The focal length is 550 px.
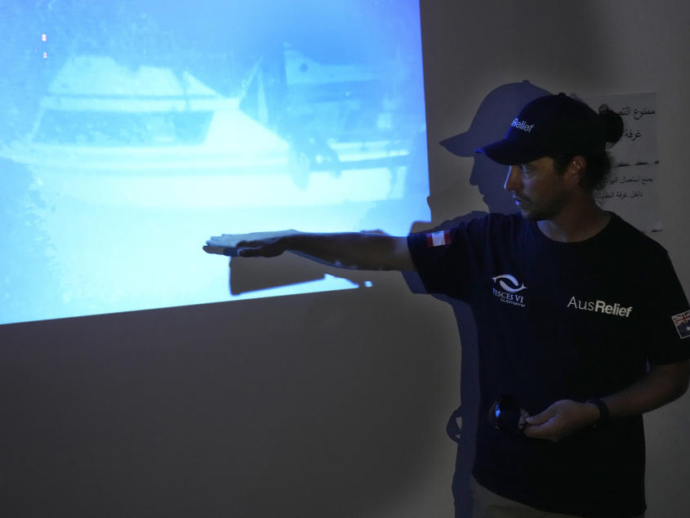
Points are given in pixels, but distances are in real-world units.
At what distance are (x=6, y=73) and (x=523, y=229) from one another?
4.43 feet

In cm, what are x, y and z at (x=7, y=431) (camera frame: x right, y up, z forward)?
(-87, -45, 142)

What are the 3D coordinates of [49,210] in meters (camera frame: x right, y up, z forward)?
(-0.77, 0.13, 1.42)

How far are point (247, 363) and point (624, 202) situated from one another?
1304 mm

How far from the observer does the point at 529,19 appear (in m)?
1.72

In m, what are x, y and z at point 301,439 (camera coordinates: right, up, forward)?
(-0.13, -0.53, 1.62)

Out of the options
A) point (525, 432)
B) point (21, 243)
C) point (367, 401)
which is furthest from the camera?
point (367, 401)

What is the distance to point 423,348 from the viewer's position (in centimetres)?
171

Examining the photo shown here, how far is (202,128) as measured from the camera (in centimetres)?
152

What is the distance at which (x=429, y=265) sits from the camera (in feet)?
4.65

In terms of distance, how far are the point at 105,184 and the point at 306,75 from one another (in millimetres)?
629

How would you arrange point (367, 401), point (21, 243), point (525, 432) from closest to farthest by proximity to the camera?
point (525, 432) → point (21, 243) → point (367, 401)

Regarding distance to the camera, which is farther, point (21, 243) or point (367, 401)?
point (367, 401)

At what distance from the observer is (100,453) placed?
1.47 metres

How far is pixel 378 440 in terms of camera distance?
1677 mm

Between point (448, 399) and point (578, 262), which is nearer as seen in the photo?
point (578, 262)

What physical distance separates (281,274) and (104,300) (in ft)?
1.57

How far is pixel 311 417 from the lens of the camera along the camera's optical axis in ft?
5.32

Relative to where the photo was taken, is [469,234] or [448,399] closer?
[469,234]

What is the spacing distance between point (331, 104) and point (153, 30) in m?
0.52

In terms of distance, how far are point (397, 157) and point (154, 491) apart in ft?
3.84

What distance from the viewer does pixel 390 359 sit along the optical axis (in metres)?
1.69

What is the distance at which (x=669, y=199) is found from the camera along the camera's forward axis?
1842 mm
